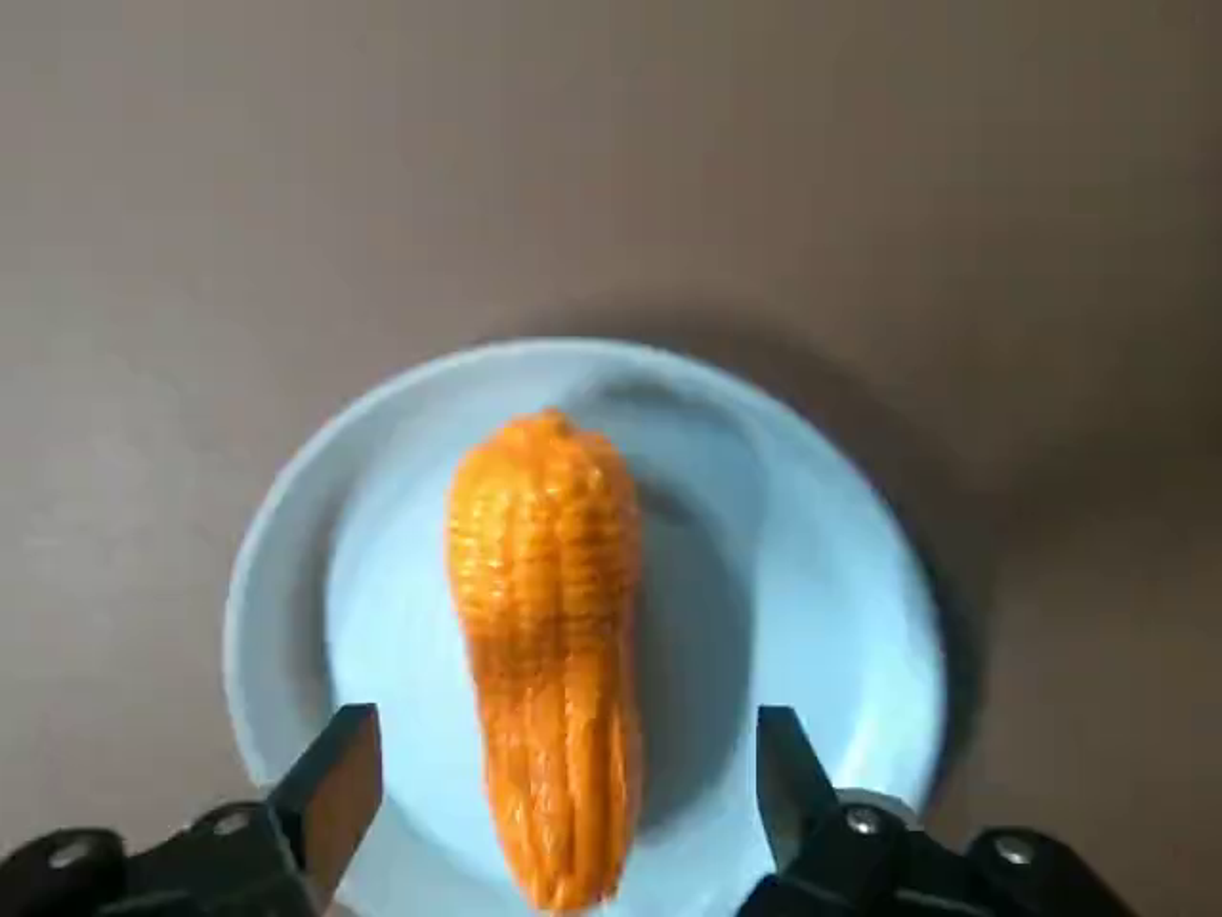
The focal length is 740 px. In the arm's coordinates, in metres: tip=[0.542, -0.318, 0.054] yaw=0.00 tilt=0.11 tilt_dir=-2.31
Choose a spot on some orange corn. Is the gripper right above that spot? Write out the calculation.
Orange corn: at (550, 652)
Going straight down, the gripper lands at: (576, 706)
Offset right in the image ≈ -0.005 m
Offset up in the image ≈ 0.013 m
Image right, in the arm's axes = (cos(yaw), sin(yaw)) = (cos(0.00), sin(0.00)) = (1.000, 0.000)
Image up, in the arm's axes = (-sin(yaw), cos(yaw)) = (0.000, 1.000)
Move = offset right × image right + offset up × image up = -0.005 × (1.000, 0.000) + 0.013 × (0.000, 1.000) = (-0.005, 0.013) m
Goal = tip + move = (0.542, -0.318) + (-0.005, 0.013) = (0.537, -0.305) m
Length of the move = √((-0.005)² + 0.013²) = 0.014 m
Lined up (within 0.02 m)? 0.014 < 0.02, so yes
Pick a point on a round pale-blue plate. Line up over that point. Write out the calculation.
Round pale-blue plate: at (820, 612)
Going straight down, the gripper lands at: (576, 706)
Offset right in the image ≈ 0.059 m
Offset up in the image ≈ 0.008 m
Image right, in the arm's axes = (cos(yaw), sin(yaw)) = (cos(0.00), sin(0.00)) = (1.000, 0.000)
Image up, in the arm's axes = (-sin(yaw), cos(yaw)) = (0.000, 1.000)
Move = offset right × image right + offset up × image up = 0.059 × (1.000, 0.000) + 0.008 × (0.000, 1.000) = (0.059, 0.008) m
Goal = tip + move = (0.542, -0.318) + (0.059, 0.008) = (0.601, -0.310) m
Length of the move = √(0.059² + 0.008²) = 0.060 m
Lined up already (within 0.02 m)? 0.060 ≥ 0.02, so no
